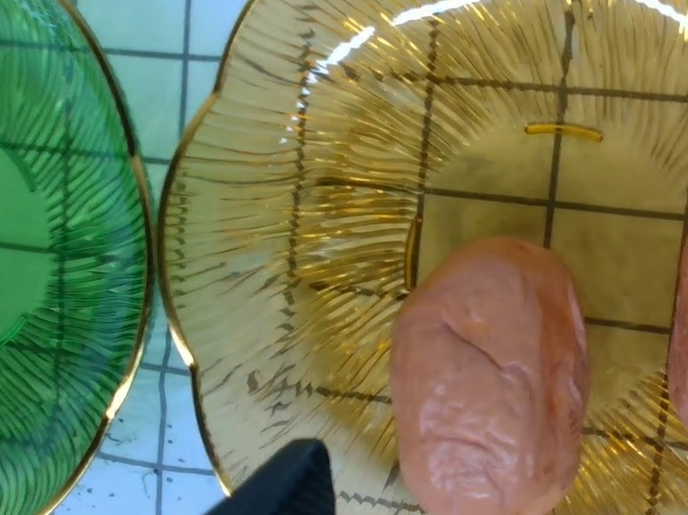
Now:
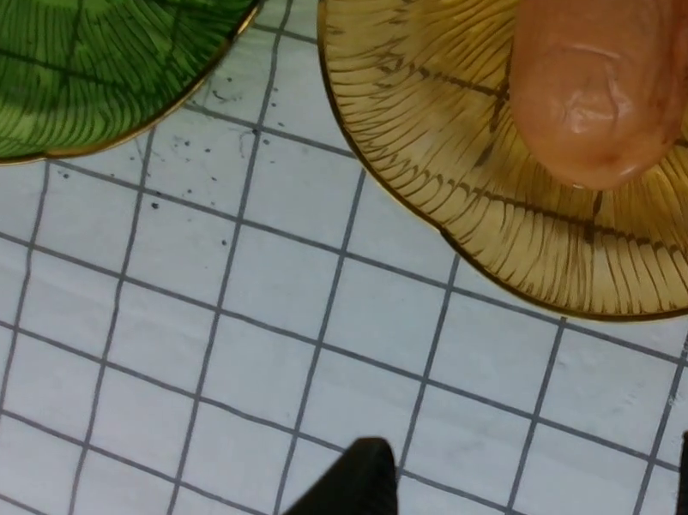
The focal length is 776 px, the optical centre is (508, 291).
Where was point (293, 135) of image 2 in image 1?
[195, 469]
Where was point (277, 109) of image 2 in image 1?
[174, 445]
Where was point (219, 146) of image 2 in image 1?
[122, 490]
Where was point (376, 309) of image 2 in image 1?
out of view
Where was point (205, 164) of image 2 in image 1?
[112, 508]
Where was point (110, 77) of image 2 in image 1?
out of view
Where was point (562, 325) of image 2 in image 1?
out of view
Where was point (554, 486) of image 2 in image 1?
out of view
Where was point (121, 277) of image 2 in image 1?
out of view
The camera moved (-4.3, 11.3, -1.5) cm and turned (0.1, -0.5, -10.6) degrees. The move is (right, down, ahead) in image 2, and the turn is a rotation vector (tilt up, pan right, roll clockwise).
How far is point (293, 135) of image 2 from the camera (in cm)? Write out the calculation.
Match in image 1: (195, 469)
Lens distortion: small
Without the rotation = (195, 469) rotated by (-0.1, 0.5, 10.6) degrees = (175, 410)
Disparity in y = 410 − 135 = 275 px
Pixels from centre = 410 − 291 = 119 px
Depth = (focal length × move down − pixels from centre × move ahead) / disparity = (776 × 11.3 − 119 × (-1.5)) / 275 = (8768.8 − (-178.5)) / 275 = 8947.3 / 275 = 32.5 cm
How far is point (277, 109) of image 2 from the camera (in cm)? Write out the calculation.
Match in image 1: (174, 445)
Lens distortion: small
Without the rotation = (174, 445) rotated by (-0.1, 0.5, 10.6) degrees = (159, 383)
Disparity in y = 383 − 109 = 274 px
Pixels from centre = 383 − 291 = 92 px
Depth = (focal length × move down − pixels from centre × move ahead) / disparity = (776 × 11.3 − 92 × (-1.5)) / 274 = (8768.8 − (-138)) / 274 = 8906.8 / 274 = 32.5 cm
